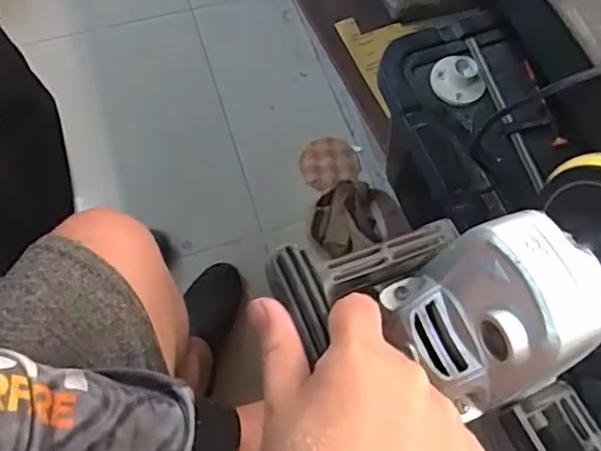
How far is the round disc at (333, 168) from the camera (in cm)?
121.7
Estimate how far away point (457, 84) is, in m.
0.849
